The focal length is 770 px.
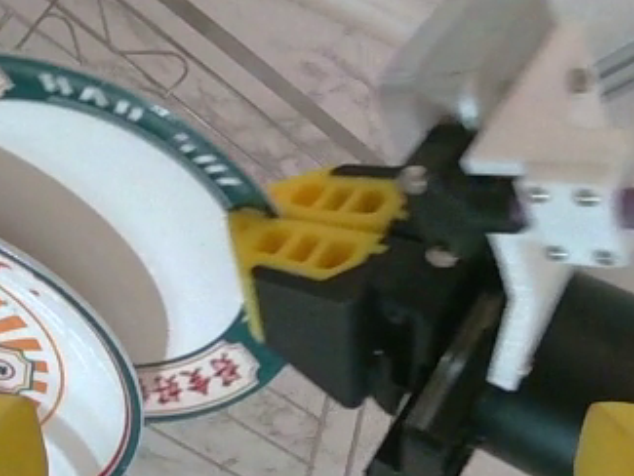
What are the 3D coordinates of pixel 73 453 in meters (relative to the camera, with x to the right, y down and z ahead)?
(-0.097, 0.085, 0.304)

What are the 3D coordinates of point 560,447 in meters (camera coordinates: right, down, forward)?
(0.059, 0.051, 0.187)

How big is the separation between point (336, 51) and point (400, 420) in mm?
537

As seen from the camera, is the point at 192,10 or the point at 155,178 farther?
the point at 192,10

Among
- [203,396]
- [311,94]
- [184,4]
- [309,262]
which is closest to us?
[309,262]

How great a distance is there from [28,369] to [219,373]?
7.2cm

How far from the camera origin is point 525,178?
0.461 ft

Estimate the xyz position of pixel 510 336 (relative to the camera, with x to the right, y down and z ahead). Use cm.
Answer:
(4.4, 2.3, 17.8)

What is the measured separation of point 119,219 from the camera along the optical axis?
0.847 ft

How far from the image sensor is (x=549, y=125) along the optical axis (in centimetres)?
14.5

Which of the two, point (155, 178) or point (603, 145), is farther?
point (155, 178)

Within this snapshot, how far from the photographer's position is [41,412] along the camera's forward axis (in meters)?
0.298

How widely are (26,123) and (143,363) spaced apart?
113 millimetres

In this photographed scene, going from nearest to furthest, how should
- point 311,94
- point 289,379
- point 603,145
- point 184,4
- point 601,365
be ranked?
1. point 603,145
2. point 601,365
3. point 289,379
4. point 184,4
5. point 311,94

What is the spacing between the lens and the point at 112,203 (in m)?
0.253

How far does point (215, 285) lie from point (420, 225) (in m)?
0.126

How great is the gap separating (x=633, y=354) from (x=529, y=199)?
65mm

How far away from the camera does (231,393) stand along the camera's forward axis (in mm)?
305

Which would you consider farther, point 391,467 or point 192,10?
point 192,10

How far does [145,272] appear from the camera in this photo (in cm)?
27.4

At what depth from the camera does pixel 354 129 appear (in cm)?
66.6

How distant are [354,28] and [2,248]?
529mm

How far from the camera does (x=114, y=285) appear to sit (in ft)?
0.903
